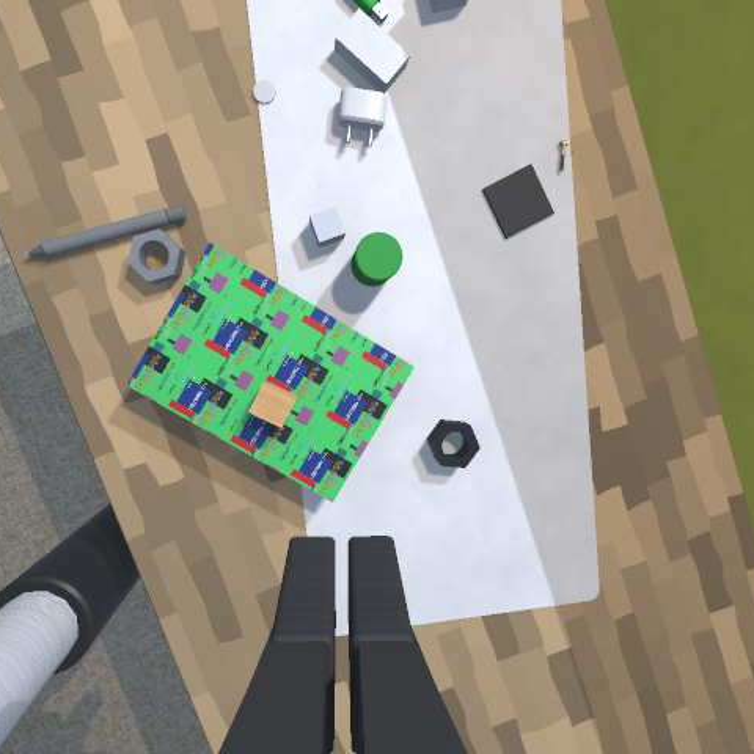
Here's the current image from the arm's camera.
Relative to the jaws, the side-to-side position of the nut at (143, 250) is seventeen centimetres to the left.
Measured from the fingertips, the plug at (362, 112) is forty-one centimetres away.
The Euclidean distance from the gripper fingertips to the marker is forty centimetres.
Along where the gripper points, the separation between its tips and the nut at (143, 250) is thirty-four centimetres.
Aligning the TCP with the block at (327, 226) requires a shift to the left.
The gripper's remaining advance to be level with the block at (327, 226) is thirty-four centimetres.
